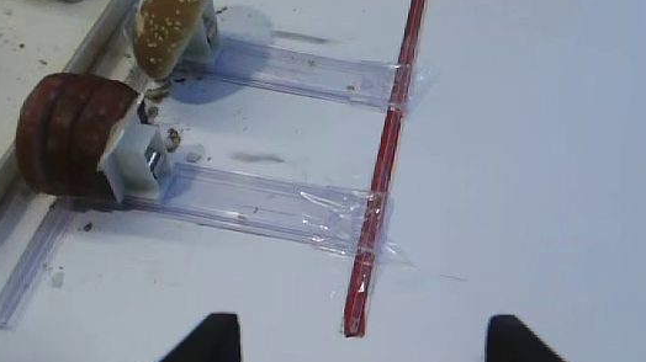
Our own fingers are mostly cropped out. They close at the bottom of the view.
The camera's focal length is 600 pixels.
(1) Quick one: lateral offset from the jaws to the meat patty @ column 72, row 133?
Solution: left by 13.9 cm
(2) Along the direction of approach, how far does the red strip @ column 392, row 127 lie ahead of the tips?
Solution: 26.9 cm
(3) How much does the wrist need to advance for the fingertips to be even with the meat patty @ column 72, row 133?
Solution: 18.3 cm
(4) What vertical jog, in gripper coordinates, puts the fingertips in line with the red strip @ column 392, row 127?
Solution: down by 2.6 cm
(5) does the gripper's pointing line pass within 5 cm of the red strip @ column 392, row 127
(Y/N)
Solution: Y
